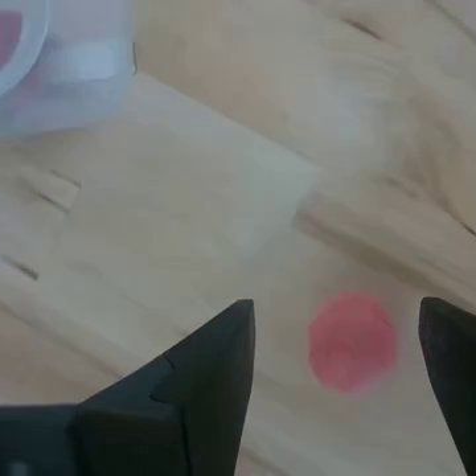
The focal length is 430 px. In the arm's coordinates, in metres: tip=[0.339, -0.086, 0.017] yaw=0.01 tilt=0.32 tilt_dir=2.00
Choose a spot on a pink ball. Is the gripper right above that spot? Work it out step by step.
Pink ball: at (351, 331)
Spot straight below the gripper: (343, 288)
Error right in the image ≈ 0.003 m
Error up in the image ≈ -0.014 m
Image right, in the arm's axes = (cos(yaw), sin(yaw)) = (cos(0.01), sin(0.01)) = (1.000, 0.010)
Image up, in the arm's axes = (-sin(yaw), cos(yaw)) = (-0.010, 1.000)
Move = error right × image right + error up × image up = 0.003 × (1.000, 0.010) + (-0.014) × (-0.010, 1.000) = (0.003, -0.014) m
Goal = tip + move = (0.339, -0.086) + (0.003, -0.014) = (0.342, -0.100) m
Distance to move = √(0.003² + (-0.014)²) = 0.014 m
Lined up (within 0.02 m)? 0.014 < 0.02, so yes
